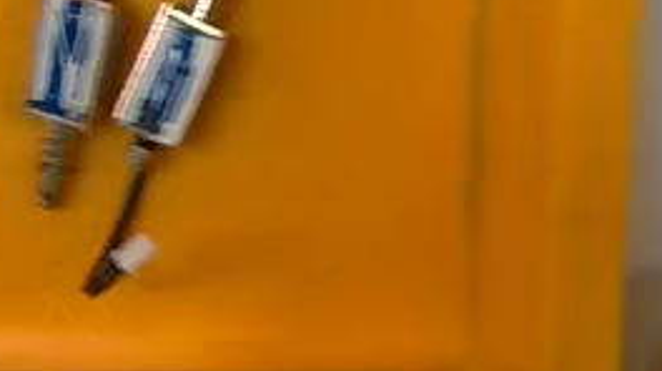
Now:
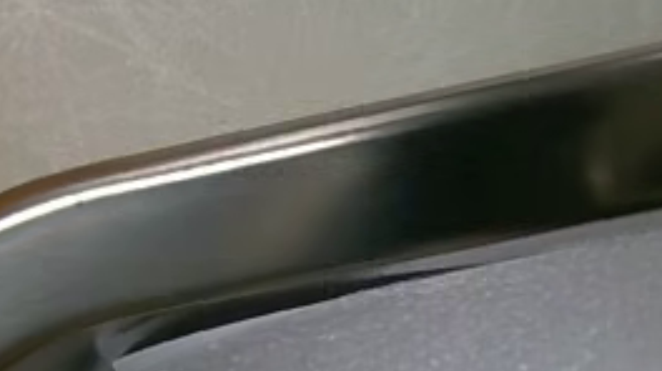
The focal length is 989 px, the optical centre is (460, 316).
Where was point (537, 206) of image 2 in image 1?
out of view
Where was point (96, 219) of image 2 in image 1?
out of view
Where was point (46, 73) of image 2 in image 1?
out of view
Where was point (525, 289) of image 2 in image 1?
out of view
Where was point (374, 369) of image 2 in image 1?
out of view
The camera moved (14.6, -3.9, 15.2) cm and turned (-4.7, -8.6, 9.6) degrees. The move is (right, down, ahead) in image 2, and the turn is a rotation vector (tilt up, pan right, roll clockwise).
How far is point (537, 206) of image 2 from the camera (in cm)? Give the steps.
Same point in image 1: out of view, so can't triangulate
Depth by eye ~ 7.6 cm
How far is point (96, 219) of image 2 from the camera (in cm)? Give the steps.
Same point in image 1: out of view, so can't triangulate
Depth by eye ~ 7.5 cm
